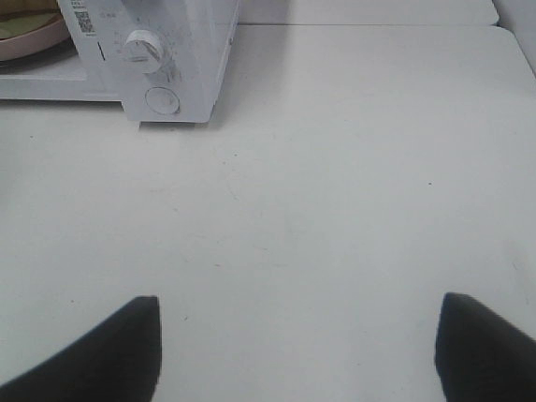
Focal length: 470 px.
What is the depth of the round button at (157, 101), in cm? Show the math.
Actual size ≈ 3.5 cm
Edges: (146, 101), (179, 101)
Size in the image = 179 - 146 = 33 px
Depth = focal length * actual size / size in the image = 470 * 3.5 / 33 = 49.8 cm
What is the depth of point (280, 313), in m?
0.389
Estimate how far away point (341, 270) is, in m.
0.415
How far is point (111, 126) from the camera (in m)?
0.545
